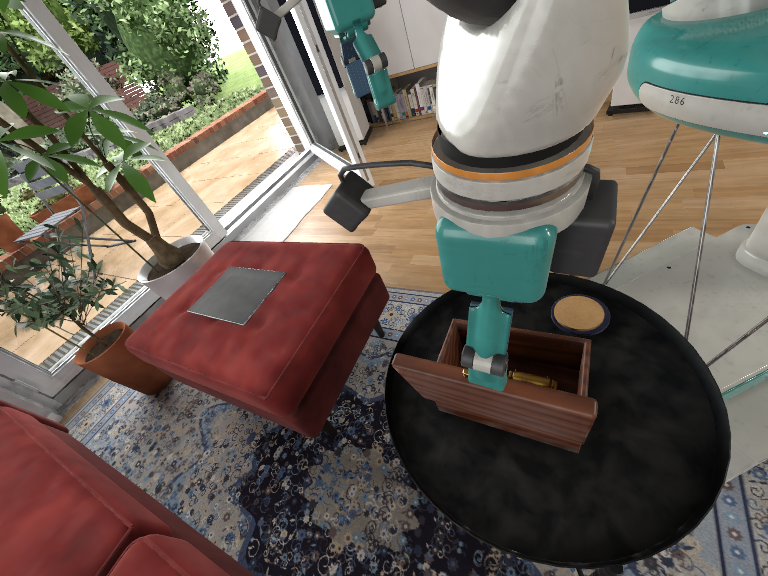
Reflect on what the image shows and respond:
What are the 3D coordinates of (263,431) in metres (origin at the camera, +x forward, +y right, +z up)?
(1.126, -0.423, -0.503)

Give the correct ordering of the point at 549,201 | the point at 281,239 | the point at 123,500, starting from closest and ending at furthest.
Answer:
the point at 549,201 < the point at 123,500 < the point at 281,239

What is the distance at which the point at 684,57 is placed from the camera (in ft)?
1.361

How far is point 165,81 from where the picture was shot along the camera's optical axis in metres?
7.296

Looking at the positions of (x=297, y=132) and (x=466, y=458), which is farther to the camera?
(x=297, y=132)

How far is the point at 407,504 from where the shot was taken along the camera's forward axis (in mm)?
835

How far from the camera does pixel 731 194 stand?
1.192m

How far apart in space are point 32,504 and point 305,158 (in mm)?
2782

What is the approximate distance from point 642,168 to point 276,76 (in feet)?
8.267

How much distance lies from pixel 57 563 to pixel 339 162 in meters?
2.260

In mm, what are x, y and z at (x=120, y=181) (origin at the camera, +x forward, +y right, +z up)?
(1272, -1044, 422)

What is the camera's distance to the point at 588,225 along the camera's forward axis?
0.135 m

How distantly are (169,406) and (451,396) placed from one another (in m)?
1.433

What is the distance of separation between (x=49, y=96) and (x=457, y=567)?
176.9 cm

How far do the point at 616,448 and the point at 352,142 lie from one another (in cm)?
185.1

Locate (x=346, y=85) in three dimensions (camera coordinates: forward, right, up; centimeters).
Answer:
(253.0, -29.6, 159.6)

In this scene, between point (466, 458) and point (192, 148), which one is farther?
point (192, 148)

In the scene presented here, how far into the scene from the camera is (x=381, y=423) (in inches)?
39.68

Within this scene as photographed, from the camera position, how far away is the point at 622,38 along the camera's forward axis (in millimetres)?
87

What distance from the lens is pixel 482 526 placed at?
0.410m

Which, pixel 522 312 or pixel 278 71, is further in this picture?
pixel 278 71

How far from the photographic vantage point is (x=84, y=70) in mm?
1569

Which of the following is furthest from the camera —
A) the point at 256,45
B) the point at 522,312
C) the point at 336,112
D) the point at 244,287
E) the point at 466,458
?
the point at 256,45
